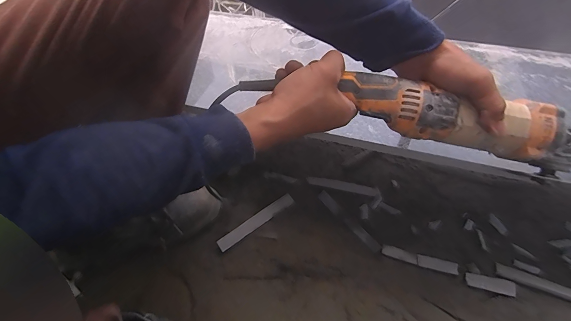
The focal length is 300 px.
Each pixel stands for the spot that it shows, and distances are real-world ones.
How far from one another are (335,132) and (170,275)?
382 mm

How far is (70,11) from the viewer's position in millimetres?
336

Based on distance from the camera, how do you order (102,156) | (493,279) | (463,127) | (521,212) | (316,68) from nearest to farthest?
(102,156) < (316,68) < (463,127) < (493,279) < (521,212)

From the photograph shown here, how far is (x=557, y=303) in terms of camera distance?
0.49 meters

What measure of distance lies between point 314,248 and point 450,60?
0.40m

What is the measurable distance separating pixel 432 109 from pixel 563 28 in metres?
0.90

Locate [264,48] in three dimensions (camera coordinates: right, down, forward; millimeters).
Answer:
(-47, -255, 678)

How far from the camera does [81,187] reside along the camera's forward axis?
0.23 m

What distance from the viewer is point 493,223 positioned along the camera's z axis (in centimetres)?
58.9

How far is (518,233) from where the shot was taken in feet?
1.89

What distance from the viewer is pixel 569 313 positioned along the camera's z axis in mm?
483

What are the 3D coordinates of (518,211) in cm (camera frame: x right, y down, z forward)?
(47.9, 10.5, 61.4)

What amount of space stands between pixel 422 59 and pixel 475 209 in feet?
1.37

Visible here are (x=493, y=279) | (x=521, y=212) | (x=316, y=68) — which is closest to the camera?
(x=316, y=68)

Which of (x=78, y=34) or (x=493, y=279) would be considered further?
(x=493, y=279)

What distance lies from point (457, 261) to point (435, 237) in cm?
5.4

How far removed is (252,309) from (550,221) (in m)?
0.61

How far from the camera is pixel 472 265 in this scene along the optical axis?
20.81 inches

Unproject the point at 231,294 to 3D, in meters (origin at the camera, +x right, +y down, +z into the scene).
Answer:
(-0.096, 0.237, 0.525)

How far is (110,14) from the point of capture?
352mm

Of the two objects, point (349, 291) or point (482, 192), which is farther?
point (482, 192)

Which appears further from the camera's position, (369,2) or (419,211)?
(419,211)

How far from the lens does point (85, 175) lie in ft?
0.75
